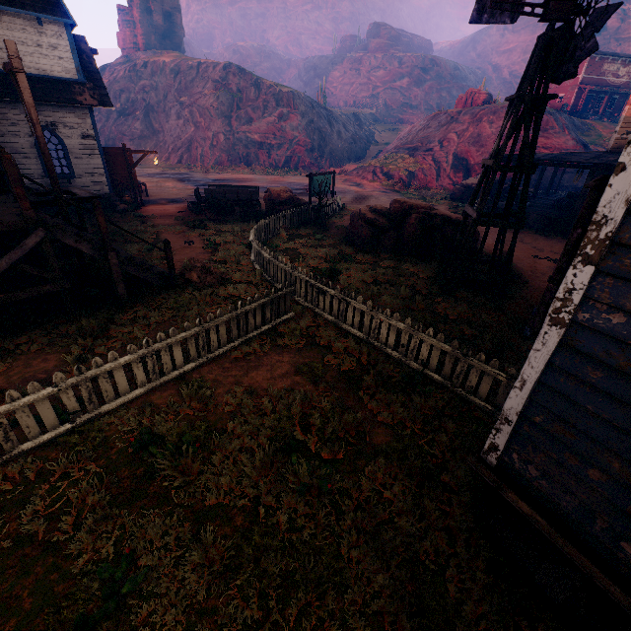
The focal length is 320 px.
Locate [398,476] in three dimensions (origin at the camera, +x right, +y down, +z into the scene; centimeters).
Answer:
(115, 223, 436)

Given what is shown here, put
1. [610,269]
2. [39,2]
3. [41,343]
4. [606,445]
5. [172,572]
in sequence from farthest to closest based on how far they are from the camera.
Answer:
[39,2]
[41,343]
[172,572]
[606,445]
[610,269]

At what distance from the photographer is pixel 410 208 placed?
42.0ft

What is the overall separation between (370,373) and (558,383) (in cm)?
398

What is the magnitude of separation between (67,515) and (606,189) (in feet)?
20.5

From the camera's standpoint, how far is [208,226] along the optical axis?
50.8 ft

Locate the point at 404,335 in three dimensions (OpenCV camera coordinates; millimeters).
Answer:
(1863, 422, 6586)

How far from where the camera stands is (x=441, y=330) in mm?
8328

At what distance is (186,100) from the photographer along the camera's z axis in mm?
45062

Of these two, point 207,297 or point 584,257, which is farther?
point 207,297

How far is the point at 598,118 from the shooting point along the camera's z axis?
39.9 meters

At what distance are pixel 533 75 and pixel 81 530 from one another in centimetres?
1280

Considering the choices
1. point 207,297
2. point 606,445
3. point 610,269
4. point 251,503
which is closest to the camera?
point 610,269

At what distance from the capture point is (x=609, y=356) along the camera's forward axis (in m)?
2.38

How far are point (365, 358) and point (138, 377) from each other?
174 inches

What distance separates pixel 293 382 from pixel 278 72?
91.1 meters

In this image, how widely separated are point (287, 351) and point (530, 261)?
12.0 m

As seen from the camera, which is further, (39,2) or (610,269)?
(39,2)

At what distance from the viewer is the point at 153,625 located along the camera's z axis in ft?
9.89

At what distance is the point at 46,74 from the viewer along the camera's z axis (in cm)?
1385

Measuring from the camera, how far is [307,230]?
1560 centimetres

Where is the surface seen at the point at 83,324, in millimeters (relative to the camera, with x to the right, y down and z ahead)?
(-5479, 221, 7445)
